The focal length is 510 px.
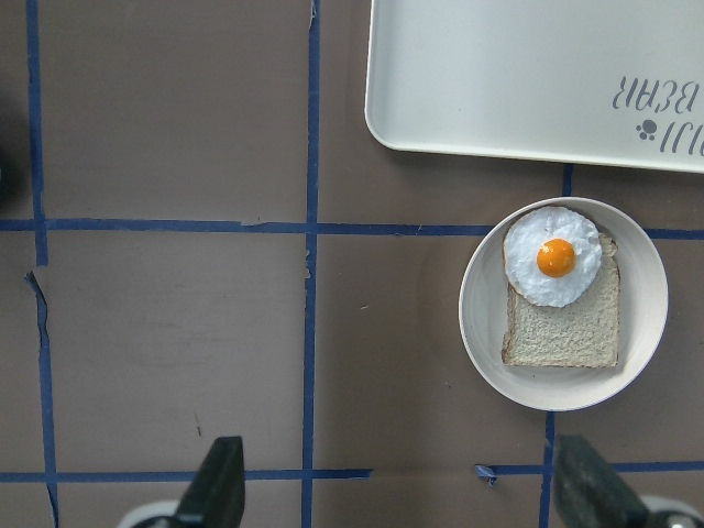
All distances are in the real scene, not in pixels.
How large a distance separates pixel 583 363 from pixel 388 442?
20.0cm

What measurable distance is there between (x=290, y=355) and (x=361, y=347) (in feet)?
0.22

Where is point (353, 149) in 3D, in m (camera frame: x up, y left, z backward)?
(0.107, 0.001, -0.464)

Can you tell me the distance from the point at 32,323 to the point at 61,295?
1.46 inches

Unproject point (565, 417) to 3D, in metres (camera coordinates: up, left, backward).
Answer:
(-0.150, -0.210, -0.507)

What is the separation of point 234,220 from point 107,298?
0.444ft

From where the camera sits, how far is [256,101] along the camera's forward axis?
1.489 feet

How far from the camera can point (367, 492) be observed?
0.50m

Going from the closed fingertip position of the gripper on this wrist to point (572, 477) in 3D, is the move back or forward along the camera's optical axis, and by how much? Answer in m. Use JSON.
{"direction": "back", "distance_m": 0.028}

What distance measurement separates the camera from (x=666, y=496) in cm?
52.4

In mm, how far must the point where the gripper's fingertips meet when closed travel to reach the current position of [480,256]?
322

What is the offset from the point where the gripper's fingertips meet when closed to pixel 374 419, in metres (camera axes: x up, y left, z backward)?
(-0.091, -0.006, -0.332)

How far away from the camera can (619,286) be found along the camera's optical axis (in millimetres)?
482

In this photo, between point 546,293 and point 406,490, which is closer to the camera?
point 546,293

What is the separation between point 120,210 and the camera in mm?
455

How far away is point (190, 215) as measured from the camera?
460mm

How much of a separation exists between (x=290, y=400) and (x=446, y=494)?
182 millimetres

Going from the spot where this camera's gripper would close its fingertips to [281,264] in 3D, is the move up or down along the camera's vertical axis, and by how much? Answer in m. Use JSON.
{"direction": "up", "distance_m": 0.059}

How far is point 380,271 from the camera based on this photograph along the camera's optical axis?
0.48 m

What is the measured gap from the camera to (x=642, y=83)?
1.560 feet

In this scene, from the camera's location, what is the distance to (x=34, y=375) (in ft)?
1.52

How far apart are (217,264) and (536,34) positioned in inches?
14.11

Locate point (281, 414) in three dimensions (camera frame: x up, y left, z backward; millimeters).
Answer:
(-141, 70, -486)

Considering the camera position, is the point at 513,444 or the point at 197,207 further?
the point at 513,444
